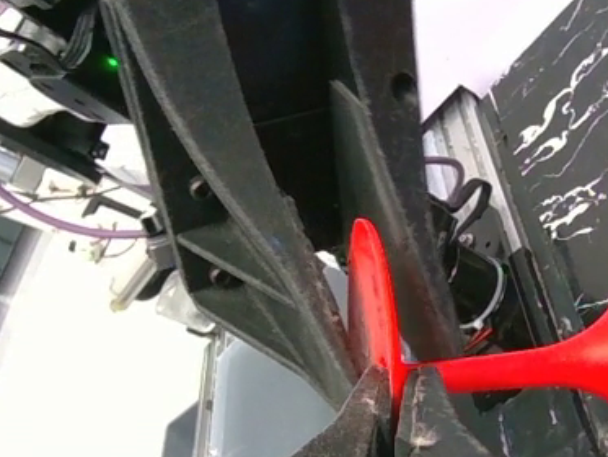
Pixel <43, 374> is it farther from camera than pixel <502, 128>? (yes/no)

yes

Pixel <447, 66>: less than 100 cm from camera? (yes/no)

yes

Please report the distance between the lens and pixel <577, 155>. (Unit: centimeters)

about 56.9 cm

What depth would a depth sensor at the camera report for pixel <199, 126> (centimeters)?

about 17.6 cm

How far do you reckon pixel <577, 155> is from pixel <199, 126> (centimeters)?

about 46.8 cm

